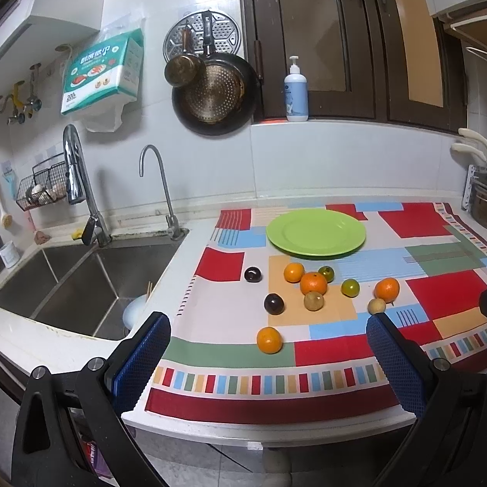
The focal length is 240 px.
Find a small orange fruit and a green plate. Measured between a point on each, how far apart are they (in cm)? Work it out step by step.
Small orange fruit: at (313, 281), depth ~ 34.2 cm
Green plate: at (306, 232), depth ~ 52.9 cm
Offset across the image ~ 8.5 cm
Depth offset = 52.9 - 34.2 = 18.7 cm
Distance = sqrt(offset across the image**2 + depth offset**2) = sqrt(8.5**2 + 18.7**2) = 20.5 cm
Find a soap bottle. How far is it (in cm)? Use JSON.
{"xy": [295, 83], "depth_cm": 49.4}
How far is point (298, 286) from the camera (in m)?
0.379
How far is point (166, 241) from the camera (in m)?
0.589
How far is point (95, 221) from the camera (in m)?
0.553
